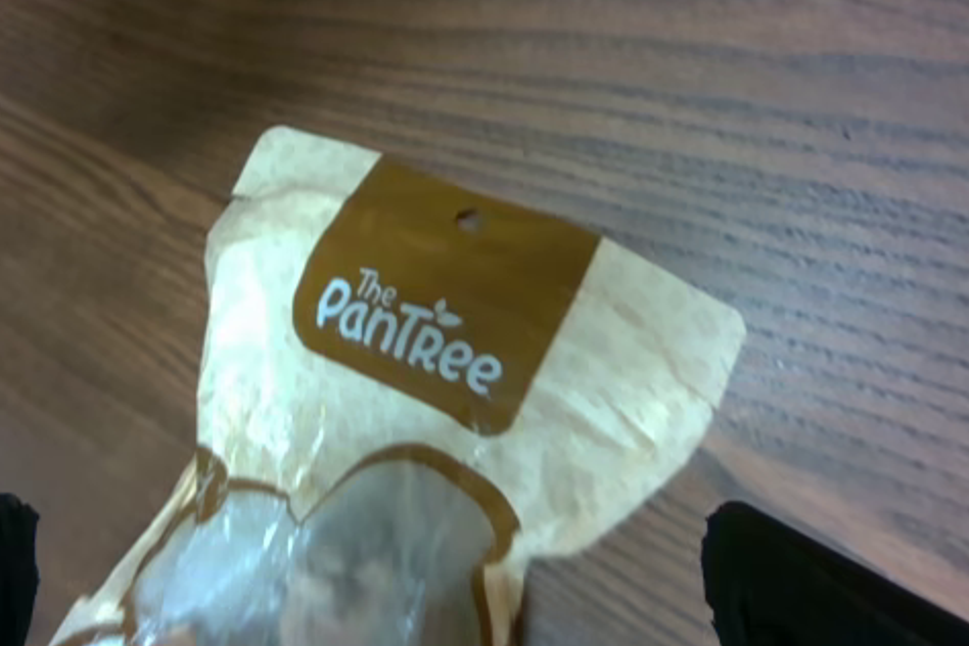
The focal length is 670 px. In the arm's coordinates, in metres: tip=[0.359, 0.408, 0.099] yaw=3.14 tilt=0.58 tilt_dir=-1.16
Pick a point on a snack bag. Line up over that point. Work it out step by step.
Snack bag: at (463, 383)
Spot straight below the gripper: (462, 457)
Offset right in the picture ≈ 0.001 m
Offset up in the picture ≈ 0.018 m
Picture right, in the arm's axes = (cos(yaw), sin(yaw)) = (cos(3.14), sin(3.14)) = (-1.000, 0.002)
Picture up, in the arm's axes = (-sin(yaw), cos(yaw)) = (-0.002, -1.000)
Move = offset right × picture right + offset up × picture up = 0.001 × (-1.000, 0.002) + 0.018 × (-0.002, -1.000) = (-0.001, -0.018) m
New position = tip + move = (0.359, 0.408) + (-0.001, -0.018) = (0.358, 0.390) m
Length of the move = √((-0.001)² + (-0.018)²) = 0.018 m
Already lined up (within 0.02 m)? 0.018 < 0.02, so yes
